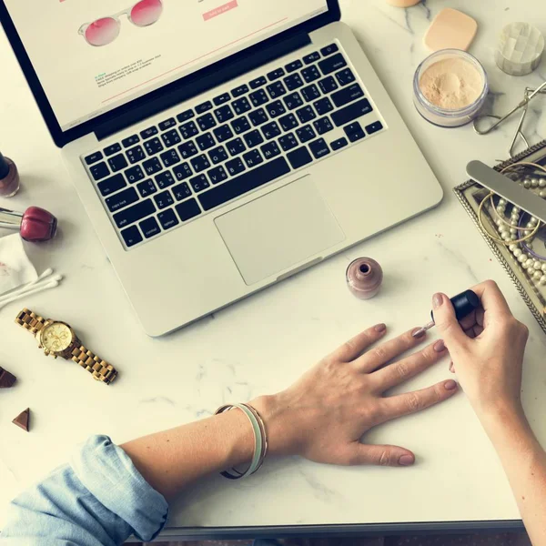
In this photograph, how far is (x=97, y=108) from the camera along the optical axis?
83cm

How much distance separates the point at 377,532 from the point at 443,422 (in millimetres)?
172

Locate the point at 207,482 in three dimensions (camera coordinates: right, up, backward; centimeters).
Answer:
(-8, -25, -79)

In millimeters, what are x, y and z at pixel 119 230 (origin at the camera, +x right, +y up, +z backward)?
(-198, 55, -834)

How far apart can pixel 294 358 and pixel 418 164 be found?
11.7 inches

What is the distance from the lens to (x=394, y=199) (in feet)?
2.72

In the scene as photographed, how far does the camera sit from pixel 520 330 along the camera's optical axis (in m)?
0.76

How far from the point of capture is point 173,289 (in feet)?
2.69

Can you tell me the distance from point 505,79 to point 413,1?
169 mm

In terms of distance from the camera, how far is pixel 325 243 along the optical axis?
83cm

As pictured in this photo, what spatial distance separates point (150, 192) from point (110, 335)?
193 mm

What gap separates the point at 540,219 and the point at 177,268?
0.45 m

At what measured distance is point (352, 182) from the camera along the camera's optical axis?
0.83 meters

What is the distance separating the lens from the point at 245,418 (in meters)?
0.79

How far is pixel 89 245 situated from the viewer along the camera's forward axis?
2.89 ft

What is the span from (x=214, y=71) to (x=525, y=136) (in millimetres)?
423

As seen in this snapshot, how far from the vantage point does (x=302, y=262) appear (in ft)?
2.70

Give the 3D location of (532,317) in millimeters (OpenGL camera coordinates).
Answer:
(322, -55, -802)
